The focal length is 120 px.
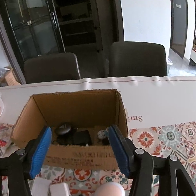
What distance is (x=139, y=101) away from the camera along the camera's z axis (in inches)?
18.00

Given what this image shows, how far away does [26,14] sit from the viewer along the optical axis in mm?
1040

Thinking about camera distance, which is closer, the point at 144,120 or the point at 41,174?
the point at 41,174

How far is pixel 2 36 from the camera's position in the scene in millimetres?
1090

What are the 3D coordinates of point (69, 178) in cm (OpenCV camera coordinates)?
(-6.5, 21.2, 26.3)

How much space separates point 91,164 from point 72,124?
0.524 feet

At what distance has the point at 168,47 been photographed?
1.233 m

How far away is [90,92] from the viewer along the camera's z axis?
0.290m

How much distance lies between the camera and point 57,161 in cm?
23.6

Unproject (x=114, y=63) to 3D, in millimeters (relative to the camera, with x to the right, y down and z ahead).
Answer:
(101, -211, 726)

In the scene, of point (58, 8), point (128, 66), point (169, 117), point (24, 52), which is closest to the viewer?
point (169, 117)

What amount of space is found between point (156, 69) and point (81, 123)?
586 millimetres

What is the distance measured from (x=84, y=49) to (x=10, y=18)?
1.962 metres

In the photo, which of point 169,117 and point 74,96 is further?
point 169,117

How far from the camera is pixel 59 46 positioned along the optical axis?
1.348 metres

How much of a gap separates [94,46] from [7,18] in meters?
2.170

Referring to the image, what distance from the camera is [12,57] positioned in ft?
4.396
